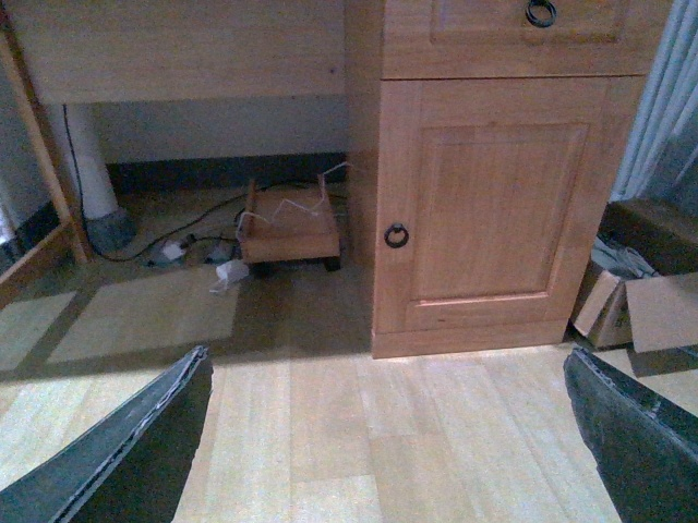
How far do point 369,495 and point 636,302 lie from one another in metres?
0.597

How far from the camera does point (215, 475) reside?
0.670 m

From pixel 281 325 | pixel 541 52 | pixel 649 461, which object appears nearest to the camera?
pixel 649 461

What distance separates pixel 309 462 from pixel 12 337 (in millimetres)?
804

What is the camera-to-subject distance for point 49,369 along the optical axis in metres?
0.901

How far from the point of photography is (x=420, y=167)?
2.267 ft

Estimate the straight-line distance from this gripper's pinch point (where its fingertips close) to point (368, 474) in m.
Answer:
0.641

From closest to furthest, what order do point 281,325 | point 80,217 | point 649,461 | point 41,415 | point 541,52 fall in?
point 649,461, point 541,52, point 41,415, point 281,325, point 80,217

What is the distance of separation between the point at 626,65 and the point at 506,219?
0.279 m

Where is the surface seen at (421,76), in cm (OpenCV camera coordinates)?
(10.3, -27.3, 62.0)

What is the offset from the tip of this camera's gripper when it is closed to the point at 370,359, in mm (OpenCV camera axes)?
(35, 169, 801)

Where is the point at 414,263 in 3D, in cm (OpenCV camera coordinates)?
(11.5, -0.6, 76.4)

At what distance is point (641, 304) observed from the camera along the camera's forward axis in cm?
80.4

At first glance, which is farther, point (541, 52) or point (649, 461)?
point (541, 52)

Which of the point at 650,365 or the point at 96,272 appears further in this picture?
the point at 96,272

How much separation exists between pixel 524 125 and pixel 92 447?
719 millimetres

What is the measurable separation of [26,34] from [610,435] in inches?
54.50

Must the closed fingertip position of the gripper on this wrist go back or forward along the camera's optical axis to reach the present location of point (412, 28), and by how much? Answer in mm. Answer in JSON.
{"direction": "forward", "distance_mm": 491}

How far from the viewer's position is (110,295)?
1.145m

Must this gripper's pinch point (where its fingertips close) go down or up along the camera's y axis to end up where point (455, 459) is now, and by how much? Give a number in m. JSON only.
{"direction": "down", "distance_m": 0.285}

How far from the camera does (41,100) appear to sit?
1.109 m

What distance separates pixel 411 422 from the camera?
75.9 cm

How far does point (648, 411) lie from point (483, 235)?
708 millimetres

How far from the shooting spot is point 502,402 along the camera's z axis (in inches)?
31.41

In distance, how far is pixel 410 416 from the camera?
76.9 centimetres

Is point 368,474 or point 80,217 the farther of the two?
point 80,217

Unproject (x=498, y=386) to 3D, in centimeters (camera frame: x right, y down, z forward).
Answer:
(28.7, 23.0, 83.2)
